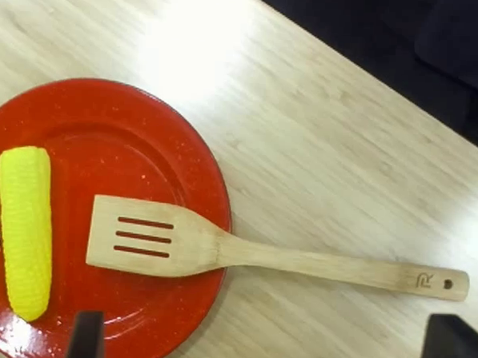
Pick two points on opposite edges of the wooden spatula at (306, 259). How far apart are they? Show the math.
Actual span ≈ 29.9 cm
Edge pixels: (90, 229), (469, 283)
Span in pixels = √((469 - 90)² + (283 - 229)²) = 383 px
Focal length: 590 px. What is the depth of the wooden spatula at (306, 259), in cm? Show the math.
Distance from the camera = focal length × actual span / span in pixels = 590 × 29.9 / 383 = 46.1 cm
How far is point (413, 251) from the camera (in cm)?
46.8
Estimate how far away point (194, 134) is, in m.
0.48
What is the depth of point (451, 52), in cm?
54.3
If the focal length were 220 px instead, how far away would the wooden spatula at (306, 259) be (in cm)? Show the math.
Distance from the camera = focal length × actual span / span in pixels = 220 × 29.9 / 383 = 17.2 cm
